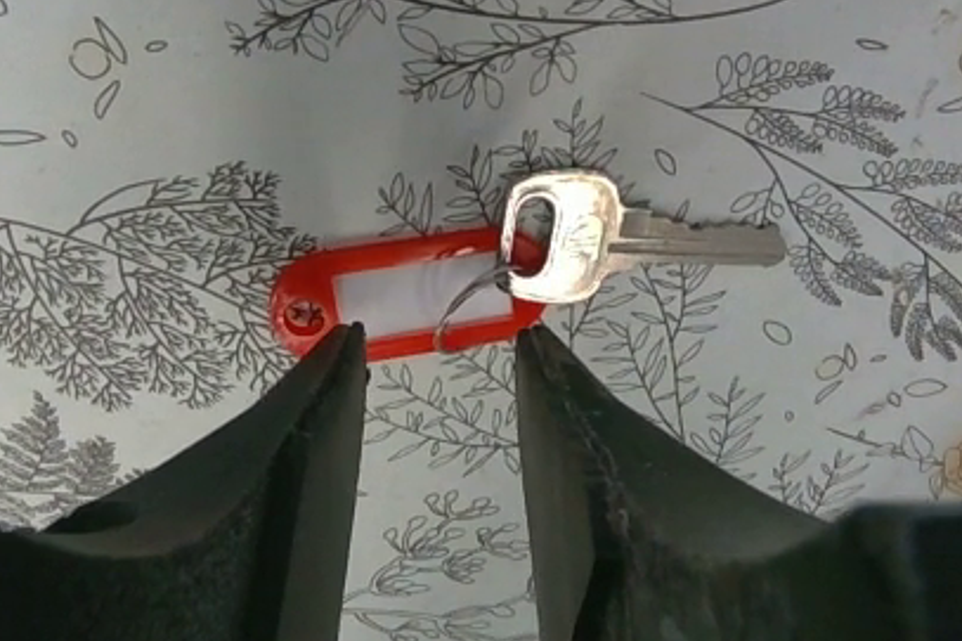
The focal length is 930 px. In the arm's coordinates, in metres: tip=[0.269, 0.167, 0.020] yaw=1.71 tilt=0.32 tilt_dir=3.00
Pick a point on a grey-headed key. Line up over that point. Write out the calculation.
Grey-headed key: pixel (603, 237)
Spot straight below the gripper: (434, 286)
Error right in the picture ≈ 0.029 m
Error up in the picture ≈ 0.009 m
Picture right, in the arm's axes = (cos(yaw), sin(yaw)) = (cos(1.71), sin(1.71)) = (-0.139, 0.990)
Picture up, in the arm's axes = (-sin(yaw), cos(yaw)) = (-0.990, -0.139)
Move = error right × picture right + error up × picture up = 0.029 × (-0.139, 0.990) + 0.009 × (-0.990, -0.139) = (-0.013, 0.027) m
Target = tip + move = (0.269, 0.167) + (-0.013, 0.027) = (0.256, 0.194) m
Distance to move = √((-0.013)² + 0.027²) = 0.030 m
Lined up to begin with (within 0.02 m)? 0.030 ≥ 0.02, so no
